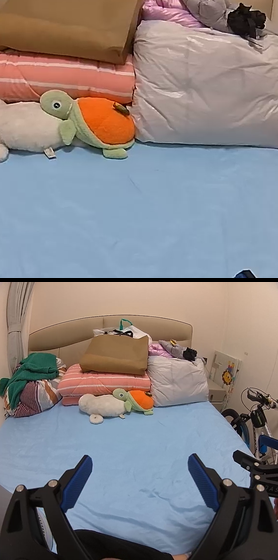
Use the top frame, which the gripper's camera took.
Operator: Depth estimate for the spot at (x=151, y=175), please. (Unit: centimetres)
Robot: 69.3
Operator: Identify whichever of the spot at (x=71, y=120) and the spot at (x=150, y=267) lies farther from the camera.
Robot: spot at (x=71, y=120)
Operator: How much distance separates the camera from the spot at (x=209, y=172)? (Unit: centimetres)
Robot: 72.7
Operator: Estimate the distance that separates the spot at (x=71, y=120) and the spot at (x=209, y=172). (Unit: centimetres)
Robot: 36.4
Operator: Is the spot at (x=239, y=125) less than 50 cm away from where the picture was taken? Reply YES or NO.
Robot: NO.
Operator: Now find how far the spot at (x=239, y=125) is from the spot at (x=247, y=136). (Unit: centimetres)
Robot: 5.3
Operator: Is the spot at (x=115, y=32) in excess of 100 cm from the lens? Reply YES or NO.
Robot: NO.
